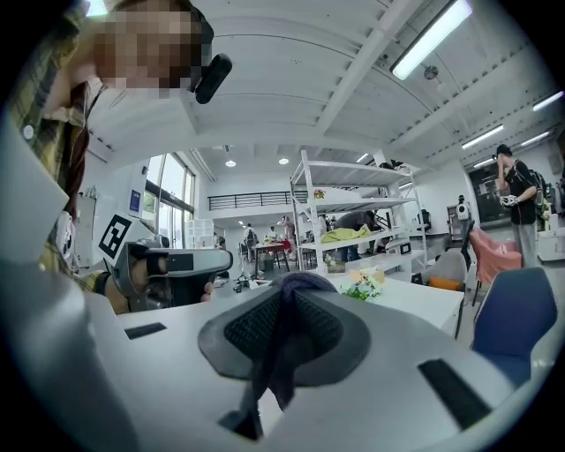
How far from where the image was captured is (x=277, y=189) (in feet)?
24.52

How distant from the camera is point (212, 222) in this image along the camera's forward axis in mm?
4761

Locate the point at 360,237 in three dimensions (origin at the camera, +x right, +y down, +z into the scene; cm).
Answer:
(77.9, 15.8, 129.5)

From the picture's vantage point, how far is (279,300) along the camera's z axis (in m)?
0.10

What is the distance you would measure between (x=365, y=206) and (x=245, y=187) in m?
6.75

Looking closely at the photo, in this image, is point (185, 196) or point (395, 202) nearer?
point (395, 202)

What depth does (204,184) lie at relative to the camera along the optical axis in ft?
20.80

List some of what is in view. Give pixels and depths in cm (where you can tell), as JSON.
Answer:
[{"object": "flower pot", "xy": [364, 283], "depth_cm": 47.5}, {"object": "cloth", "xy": [281, 349]}]

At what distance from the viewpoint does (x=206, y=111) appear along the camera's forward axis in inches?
54.15

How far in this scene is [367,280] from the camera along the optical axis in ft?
1.56

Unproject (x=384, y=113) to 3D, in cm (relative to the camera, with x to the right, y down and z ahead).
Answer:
(165.7, -185.8, 156.2)

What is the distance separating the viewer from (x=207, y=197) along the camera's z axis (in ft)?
22.23

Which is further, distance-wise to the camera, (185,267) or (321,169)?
(321,169)

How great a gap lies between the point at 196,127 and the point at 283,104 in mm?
1320

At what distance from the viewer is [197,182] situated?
19.011 ft

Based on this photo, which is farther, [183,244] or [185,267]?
[183,244]

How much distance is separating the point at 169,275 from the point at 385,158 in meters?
3.42

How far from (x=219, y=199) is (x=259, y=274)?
222.30 inches
